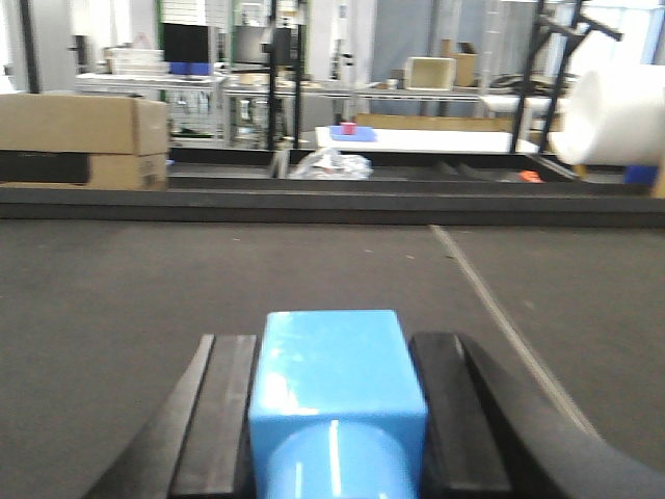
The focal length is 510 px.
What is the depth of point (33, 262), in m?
1.00
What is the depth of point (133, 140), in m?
1.11
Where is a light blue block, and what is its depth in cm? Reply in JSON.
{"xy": [335, 364], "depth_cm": 9.5}
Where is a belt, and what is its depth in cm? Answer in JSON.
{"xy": [126, 292], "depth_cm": 89.4}
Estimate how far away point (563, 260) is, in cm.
108.7
